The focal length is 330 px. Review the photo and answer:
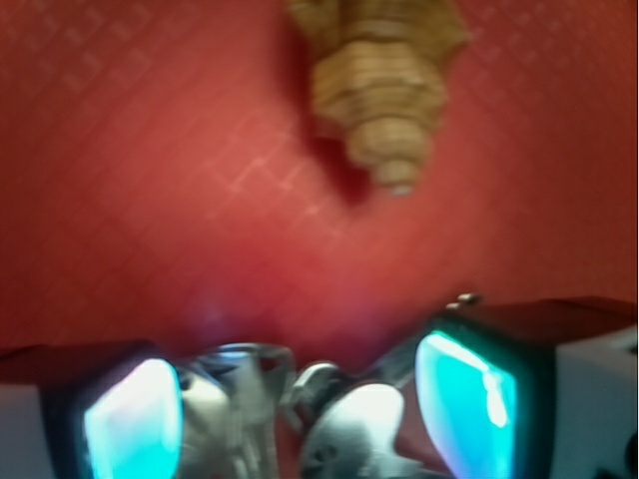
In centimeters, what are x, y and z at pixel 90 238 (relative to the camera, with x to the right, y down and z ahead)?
(-4.7, -0.1, 7.0)

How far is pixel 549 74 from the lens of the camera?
83 mm

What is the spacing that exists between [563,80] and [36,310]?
0.146 m

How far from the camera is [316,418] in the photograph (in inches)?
2.93

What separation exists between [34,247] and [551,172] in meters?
0.128

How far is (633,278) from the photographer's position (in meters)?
0.090

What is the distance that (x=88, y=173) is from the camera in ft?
0.229

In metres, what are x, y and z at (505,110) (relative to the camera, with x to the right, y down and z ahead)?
(0.052, -0.035, 0.081)

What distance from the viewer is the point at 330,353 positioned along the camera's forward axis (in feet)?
0.256

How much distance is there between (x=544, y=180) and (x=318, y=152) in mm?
61

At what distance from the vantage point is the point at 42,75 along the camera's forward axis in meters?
0.068

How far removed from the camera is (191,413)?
0.071 m

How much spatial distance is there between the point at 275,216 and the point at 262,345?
0.030 meters

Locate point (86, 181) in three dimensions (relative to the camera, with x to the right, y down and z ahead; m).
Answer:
(-0.048, -0.014, 0.070)

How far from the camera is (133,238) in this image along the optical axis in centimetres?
7.2

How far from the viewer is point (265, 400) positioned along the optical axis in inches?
2.88

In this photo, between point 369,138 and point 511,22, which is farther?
point 511,22

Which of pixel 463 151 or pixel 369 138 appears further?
pixel 463 151

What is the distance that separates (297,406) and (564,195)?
8.9 centimetres
